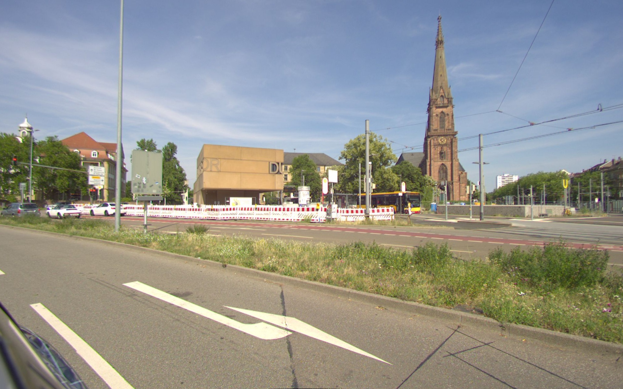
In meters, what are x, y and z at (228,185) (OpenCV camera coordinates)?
(-8.61, -0.86, 35.90)

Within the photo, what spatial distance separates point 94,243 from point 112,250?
216cm

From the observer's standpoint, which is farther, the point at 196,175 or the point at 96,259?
the point at 196,175

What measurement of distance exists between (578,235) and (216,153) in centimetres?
3103

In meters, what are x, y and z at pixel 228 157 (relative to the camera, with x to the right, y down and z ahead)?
(-8.64, -3.87, 36.00)

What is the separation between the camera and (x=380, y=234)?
14878mm

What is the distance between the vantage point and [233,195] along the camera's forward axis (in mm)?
39559

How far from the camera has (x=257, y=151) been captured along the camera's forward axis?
37.2 meters

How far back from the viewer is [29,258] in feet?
28.1

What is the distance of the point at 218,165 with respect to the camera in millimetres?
35561

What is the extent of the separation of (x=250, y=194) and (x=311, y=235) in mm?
27212

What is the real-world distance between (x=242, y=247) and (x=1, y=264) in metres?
5.66

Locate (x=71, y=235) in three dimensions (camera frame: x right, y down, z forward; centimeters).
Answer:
(-942, 164, 1297)

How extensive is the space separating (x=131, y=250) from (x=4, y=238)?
904 centimetres

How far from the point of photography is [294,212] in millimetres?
24293

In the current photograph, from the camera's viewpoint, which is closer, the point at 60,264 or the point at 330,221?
the point at 60,264

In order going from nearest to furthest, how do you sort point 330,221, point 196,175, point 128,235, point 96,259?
point 96,259 < point 128,235 < point 330,221 < point 196,175

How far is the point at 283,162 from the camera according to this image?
38553mm

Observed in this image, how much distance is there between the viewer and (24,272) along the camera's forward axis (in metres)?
6.75

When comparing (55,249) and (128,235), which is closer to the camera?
(55,249)

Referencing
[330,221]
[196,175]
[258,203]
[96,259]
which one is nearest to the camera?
[96,259]

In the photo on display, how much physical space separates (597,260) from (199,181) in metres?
38.8

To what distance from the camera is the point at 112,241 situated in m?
11.0
